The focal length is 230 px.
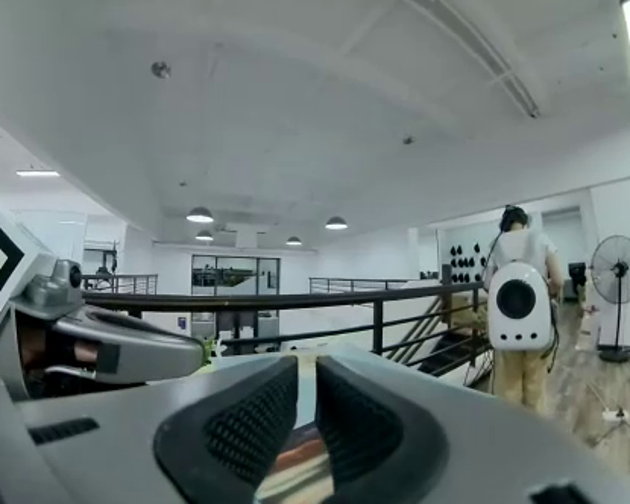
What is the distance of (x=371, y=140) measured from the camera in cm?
390.9

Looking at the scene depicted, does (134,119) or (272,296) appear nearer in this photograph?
(272,296)

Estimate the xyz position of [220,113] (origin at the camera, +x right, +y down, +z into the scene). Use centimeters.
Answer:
(-144.4, -214.5, 303.0)

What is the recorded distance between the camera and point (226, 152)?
4.097 m

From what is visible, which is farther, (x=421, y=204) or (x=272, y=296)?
(x=421, y=204)

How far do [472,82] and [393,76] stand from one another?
109.7 centimetres

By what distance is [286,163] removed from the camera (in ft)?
15.274

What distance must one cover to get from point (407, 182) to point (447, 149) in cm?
115.1

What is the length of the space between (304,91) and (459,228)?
5176mm

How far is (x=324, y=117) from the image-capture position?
130.79 inches

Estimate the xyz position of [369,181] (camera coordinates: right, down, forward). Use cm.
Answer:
(139.7, -179.2, 559.0)

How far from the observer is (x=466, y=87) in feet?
7.760

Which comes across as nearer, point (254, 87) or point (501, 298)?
point (501, 298)

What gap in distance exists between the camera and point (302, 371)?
0.768m

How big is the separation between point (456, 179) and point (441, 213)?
70.7 cm

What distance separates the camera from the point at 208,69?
221.1 centimetres

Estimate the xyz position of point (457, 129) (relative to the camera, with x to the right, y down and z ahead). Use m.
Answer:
(2.438, -2.058, 3.251)

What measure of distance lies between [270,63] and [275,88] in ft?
1.425

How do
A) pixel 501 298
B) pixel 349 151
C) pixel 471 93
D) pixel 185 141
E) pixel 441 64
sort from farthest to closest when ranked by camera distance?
pixel 349 151 → pixel 185 141 → pixel 471 93 → pixel 441 64 → pixel 501 298

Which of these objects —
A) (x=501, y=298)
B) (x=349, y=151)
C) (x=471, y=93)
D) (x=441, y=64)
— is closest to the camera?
(x=501, y=298)

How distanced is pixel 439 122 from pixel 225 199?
18.123ft

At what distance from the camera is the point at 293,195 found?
6253 millimetres

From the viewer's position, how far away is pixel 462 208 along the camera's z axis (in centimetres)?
375.4
